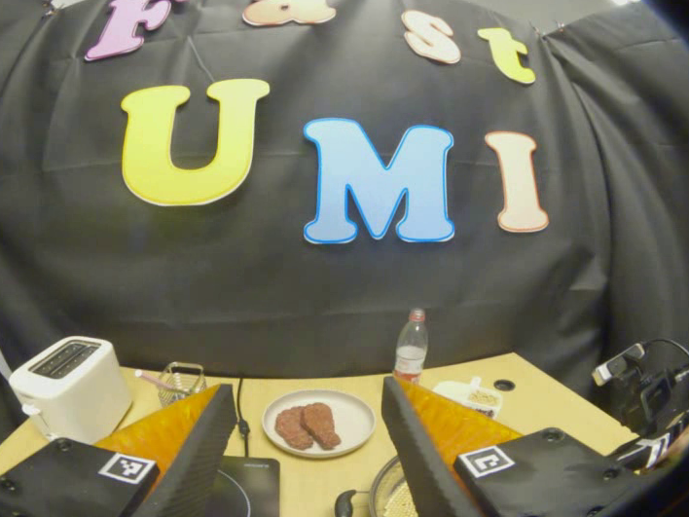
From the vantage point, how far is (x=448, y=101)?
0.62 m

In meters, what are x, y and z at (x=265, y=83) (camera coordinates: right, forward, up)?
(-0.149, 0.528, 0.409)

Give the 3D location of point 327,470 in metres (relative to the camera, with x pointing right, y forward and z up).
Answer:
(-0.009, 0.377, -0.375)

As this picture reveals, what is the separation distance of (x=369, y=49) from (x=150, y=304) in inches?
32.58

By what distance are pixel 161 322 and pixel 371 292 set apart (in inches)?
18.47

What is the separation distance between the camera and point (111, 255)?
1.729ft

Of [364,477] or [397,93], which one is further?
[397,93]

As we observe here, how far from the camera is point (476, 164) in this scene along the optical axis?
0.65m

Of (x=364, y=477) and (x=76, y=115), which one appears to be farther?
(x=76, y=115)

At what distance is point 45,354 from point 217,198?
478 millimetres

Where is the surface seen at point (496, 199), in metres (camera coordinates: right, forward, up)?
(0.368, 0.666, 0.154)

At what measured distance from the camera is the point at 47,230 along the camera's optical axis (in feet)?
1.54

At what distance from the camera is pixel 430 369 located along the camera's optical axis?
69.0 cm

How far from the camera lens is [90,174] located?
477mm

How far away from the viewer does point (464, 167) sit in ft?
2.09

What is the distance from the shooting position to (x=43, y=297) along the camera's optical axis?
49.4 cm

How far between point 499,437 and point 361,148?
60.1 cm

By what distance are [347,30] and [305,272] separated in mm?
659

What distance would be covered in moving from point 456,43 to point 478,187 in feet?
1.57

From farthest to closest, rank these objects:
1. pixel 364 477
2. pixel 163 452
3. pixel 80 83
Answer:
1. pixel 80 83
2. pixel 364 477
3. pixel 163 452

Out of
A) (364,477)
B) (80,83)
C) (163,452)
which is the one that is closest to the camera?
(163,452)

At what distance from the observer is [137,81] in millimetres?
465

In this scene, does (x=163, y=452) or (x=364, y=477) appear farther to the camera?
(x=364, y=477)
